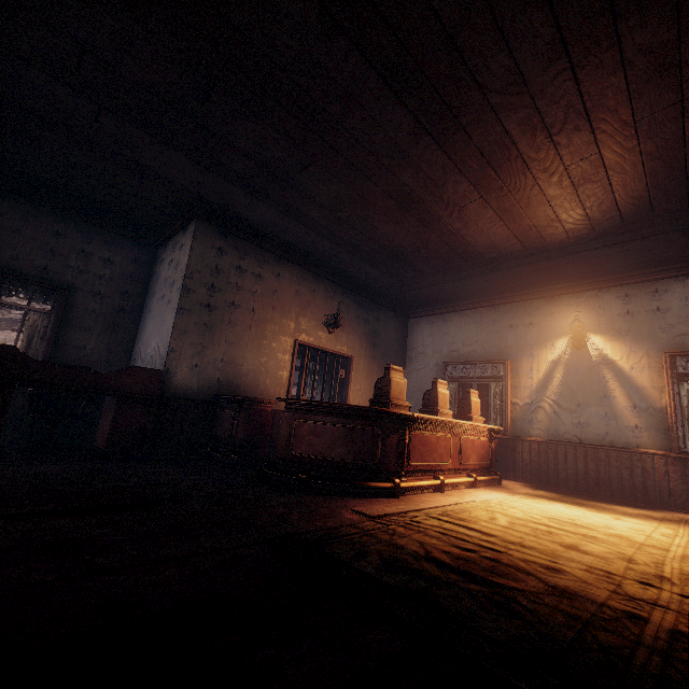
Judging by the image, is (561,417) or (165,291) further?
(561,417)

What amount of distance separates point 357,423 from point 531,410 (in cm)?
463

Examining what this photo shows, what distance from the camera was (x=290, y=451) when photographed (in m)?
4.10

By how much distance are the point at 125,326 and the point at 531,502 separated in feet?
23.8

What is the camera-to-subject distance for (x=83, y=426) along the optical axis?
5891 mm

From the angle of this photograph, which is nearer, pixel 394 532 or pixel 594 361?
pixel 394 532

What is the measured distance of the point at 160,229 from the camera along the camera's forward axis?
6.55m

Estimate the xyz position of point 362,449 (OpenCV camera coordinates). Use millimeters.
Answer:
(205, 1210, 3973)

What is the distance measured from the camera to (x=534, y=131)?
362 centimetres

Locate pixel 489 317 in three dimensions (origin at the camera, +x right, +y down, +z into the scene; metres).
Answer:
(3.36, -0.64, 7.99)

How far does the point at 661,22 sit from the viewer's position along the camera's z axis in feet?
8.48

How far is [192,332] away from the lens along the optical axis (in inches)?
213

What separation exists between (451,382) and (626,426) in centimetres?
329

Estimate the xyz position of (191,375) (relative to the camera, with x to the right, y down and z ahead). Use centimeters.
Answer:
(-238, 48, 534)

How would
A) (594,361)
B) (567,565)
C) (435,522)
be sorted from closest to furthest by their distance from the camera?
(567,565) → (435,522) → (594,361)

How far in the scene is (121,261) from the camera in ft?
21.4

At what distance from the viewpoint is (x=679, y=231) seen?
4.96 meters

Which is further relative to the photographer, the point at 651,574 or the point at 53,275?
the point at 53,275

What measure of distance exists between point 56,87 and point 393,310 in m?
7.16

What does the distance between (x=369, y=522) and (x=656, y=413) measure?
18.5ft

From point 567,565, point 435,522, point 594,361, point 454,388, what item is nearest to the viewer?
point 567,565

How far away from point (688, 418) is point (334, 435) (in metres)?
5.58

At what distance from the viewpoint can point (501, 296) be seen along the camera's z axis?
7.81 meters
